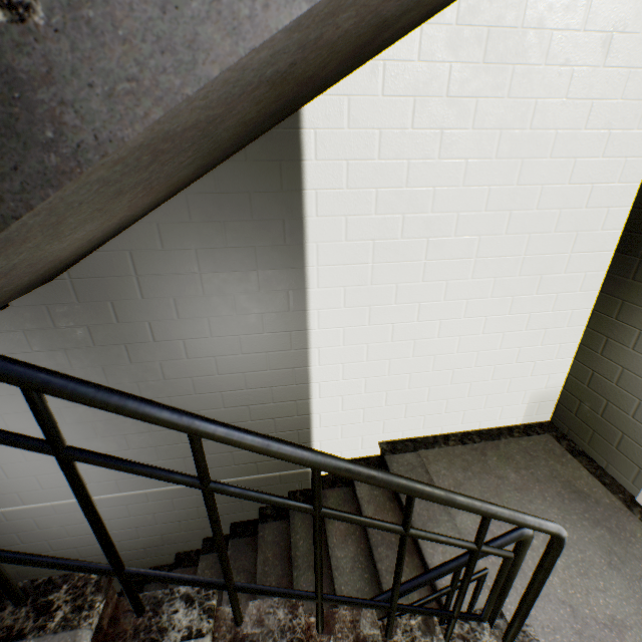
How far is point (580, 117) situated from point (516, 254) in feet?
3.00

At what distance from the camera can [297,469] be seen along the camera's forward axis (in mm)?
3100

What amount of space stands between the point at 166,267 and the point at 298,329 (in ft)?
3.30

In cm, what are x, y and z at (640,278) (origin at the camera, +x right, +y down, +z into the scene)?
(238, -32, 239)

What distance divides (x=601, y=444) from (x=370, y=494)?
205 cm

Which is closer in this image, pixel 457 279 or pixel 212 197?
pixel 212 197

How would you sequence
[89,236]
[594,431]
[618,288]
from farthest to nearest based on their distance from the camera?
[594,431], [618,288], [89,236]

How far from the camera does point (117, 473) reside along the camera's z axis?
9.18ft

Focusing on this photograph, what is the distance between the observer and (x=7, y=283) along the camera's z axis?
1.13m

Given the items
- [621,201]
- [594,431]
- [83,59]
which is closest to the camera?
[83,59]

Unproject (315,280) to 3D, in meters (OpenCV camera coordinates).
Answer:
(-0.04, -0.29, 2.31)

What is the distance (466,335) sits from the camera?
271 cm

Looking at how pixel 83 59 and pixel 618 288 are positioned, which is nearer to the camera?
pixel 83 59

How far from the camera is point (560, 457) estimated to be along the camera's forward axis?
2.89m

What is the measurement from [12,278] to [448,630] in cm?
229

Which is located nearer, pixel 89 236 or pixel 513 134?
pixel 89 236

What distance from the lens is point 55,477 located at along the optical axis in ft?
8.93

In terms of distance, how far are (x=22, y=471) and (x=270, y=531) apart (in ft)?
7.05

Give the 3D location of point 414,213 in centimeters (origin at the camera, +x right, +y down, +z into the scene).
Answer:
(64, -74, 221)

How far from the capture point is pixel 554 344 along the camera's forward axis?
2895 millimetres

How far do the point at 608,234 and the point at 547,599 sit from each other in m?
2.58

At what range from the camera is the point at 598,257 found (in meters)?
2.57

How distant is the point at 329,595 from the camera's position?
1.21m
